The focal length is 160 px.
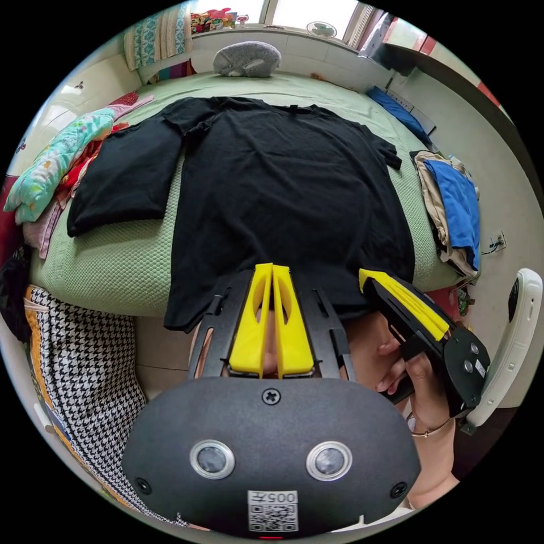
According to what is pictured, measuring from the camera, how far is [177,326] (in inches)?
8.08

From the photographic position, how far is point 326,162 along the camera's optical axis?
12.11 inches

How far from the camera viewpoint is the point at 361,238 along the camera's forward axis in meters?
0.268

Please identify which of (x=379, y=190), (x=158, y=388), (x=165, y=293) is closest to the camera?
(x=165, y=293)

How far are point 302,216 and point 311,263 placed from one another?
84 millimetres

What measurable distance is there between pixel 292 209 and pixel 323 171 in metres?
0.145

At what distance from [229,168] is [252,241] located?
171mm

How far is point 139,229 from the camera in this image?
232 millimetres

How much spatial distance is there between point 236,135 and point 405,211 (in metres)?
0.467

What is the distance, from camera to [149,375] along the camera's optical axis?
1.859ft

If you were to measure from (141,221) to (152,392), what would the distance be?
88.1 centimetres

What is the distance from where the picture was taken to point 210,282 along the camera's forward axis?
239mm

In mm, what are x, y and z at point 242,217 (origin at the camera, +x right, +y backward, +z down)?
(-53, -252, -98)

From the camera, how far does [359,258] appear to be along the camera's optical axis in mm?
265

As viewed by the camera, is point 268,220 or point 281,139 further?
point 281,139

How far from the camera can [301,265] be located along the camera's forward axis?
250mm

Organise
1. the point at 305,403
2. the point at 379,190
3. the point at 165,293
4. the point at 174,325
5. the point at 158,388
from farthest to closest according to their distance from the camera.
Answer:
the point at 158,388 > the point at 379,190 > the point at 165,293 > the point at 174,325 > the point at 305,403

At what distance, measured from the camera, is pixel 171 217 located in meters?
0.250

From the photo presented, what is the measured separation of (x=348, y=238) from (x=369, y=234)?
53 mm

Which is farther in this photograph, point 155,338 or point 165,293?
point 155,338

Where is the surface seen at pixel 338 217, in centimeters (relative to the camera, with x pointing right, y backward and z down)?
(12.0, -27.0, -11.0)

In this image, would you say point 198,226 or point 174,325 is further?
point 198,226

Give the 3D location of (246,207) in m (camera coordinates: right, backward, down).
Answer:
(-0.048, -0.256, -0.118)
